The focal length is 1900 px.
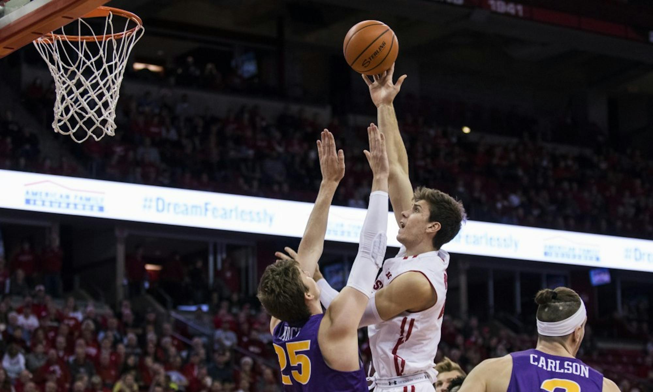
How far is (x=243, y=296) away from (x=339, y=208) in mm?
2427

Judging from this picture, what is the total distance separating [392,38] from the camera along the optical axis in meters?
10.4

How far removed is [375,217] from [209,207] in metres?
25.9

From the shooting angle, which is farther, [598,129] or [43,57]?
[598,129]

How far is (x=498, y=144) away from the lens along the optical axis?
1906 inches

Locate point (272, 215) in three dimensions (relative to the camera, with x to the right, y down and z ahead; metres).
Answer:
(-0.98, 0.35, 34.53)

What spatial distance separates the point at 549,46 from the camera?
47.3 meters

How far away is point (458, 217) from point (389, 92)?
1.47 metres

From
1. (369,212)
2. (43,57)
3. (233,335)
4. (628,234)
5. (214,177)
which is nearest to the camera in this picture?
(369,212)

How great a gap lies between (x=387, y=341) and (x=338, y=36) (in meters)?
41.3

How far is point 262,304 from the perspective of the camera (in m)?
7.38

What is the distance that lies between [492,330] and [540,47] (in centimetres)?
920

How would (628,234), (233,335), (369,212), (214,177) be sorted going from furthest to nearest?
(628,234) → (214,177) → (233,335) → (369,212)

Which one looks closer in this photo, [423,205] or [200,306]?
[423,205]

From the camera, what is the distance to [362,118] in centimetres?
4706

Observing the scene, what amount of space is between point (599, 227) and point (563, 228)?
1520mm

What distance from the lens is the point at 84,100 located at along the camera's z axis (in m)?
13.0

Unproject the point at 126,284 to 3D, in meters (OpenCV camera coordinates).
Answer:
(-3.73, 1.64, 35.47)

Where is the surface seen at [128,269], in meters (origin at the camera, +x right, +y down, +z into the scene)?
(-3.72, 1.38, 35.66)

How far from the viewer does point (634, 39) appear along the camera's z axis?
42.4m

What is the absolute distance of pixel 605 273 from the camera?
4828 cm

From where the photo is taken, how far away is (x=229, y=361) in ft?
93.7

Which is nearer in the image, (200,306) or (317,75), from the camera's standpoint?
(200,306)
